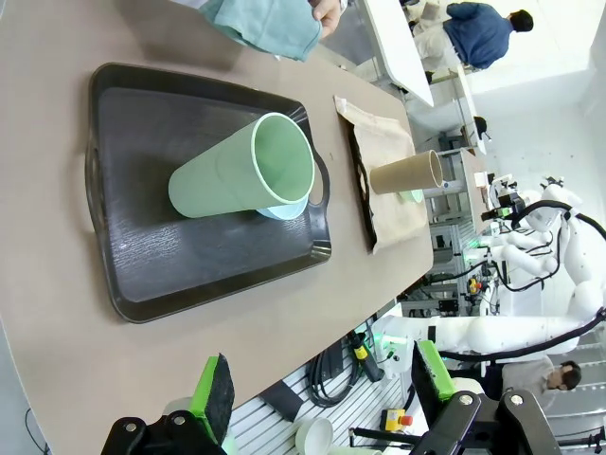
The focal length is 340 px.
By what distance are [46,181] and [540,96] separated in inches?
184.96

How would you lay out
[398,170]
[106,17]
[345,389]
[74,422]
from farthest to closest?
1. [345,389]
2. [398,170]
3. [106,17]
4. [74,422]

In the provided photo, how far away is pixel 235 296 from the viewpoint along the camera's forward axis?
45.7cm

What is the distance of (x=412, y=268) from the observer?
3.211 ft

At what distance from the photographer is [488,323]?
87.7cm

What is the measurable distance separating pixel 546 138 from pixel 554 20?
1641 mm

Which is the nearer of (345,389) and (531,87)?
(345,389)

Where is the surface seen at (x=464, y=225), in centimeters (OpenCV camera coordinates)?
(124.4, -6.4, 247.6)

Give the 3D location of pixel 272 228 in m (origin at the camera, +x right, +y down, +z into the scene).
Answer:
(-0.047, -0.007, 0.521)

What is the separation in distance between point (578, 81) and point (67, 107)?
15.459 ft

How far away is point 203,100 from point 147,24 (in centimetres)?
13.8

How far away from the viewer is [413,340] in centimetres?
101.3

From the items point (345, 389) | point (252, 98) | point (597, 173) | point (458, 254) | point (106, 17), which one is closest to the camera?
point (106, 17)

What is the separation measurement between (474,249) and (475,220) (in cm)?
30.0

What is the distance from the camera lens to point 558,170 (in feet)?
11.31

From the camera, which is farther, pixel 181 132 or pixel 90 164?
pixel 181 132

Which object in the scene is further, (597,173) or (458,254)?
(597,173)

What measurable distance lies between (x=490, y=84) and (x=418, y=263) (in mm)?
3659

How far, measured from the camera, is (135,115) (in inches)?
14.08

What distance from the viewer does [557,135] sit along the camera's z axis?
11.133ft

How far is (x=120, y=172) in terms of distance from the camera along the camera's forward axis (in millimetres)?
339

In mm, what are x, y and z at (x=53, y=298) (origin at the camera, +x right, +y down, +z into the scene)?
(-242, 62, 268)

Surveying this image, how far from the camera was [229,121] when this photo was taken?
476 millimetres
